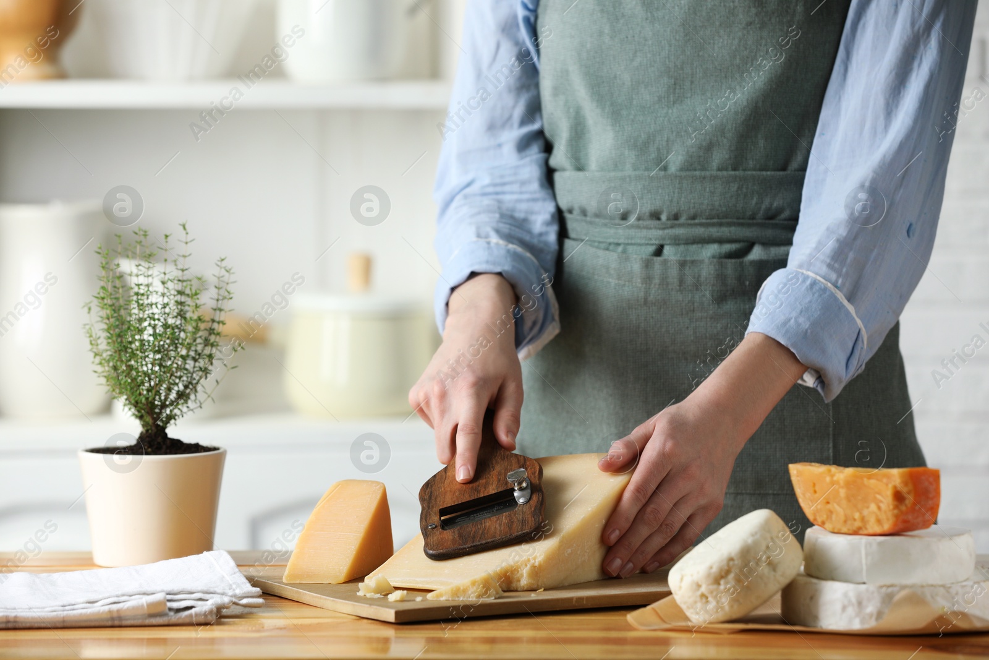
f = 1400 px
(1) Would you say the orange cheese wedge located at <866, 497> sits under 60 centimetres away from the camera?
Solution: no
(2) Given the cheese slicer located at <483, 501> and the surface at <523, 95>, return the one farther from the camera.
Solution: The surface at <523, 95> sits farther back.
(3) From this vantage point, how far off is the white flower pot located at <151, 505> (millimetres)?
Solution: The white flower pot located at <151, 505> sits about 1120 millimetres away.
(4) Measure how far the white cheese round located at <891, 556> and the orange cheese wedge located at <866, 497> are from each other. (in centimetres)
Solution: roughly 4 centimetres
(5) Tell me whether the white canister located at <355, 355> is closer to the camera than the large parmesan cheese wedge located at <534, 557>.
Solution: no
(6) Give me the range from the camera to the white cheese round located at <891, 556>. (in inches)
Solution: 37 inches from the camera.
